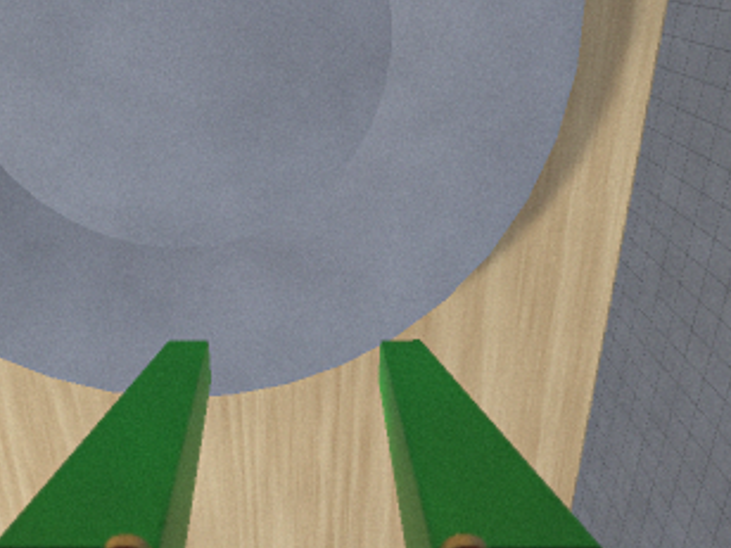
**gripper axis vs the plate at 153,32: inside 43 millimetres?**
nope

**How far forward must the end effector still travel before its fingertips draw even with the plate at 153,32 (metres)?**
0.109 metres

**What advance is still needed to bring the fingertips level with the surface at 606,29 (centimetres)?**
11.4 centimetres

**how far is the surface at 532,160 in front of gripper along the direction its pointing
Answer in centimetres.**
9.3 centimetres

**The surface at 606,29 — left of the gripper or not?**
nope

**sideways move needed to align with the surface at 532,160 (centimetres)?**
7.4 centimetres right

